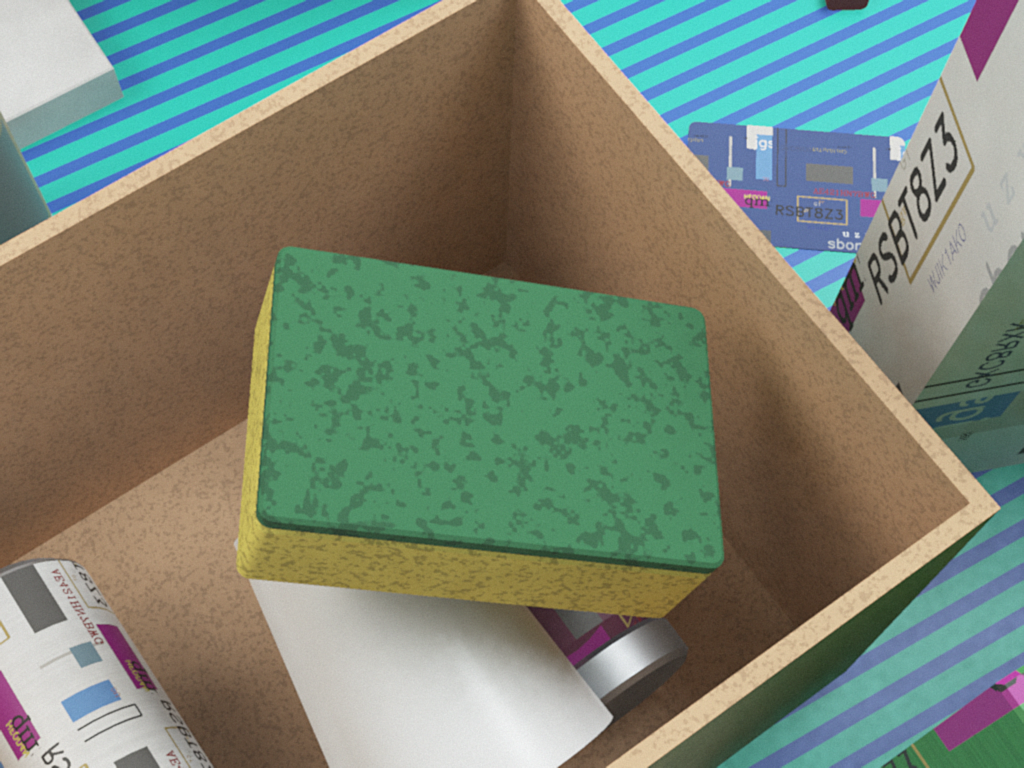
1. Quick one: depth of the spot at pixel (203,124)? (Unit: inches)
24.1
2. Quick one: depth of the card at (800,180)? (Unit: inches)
23.9
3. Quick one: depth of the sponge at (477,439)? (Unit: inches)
14.6
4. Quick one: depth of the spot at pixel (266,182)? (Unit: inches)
17.3
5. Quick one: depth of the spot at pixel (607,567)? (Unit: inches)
14.8
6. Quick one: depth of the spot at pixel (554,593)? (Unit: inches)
15.3
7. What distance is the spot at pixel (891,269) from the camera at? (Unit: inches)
18.8
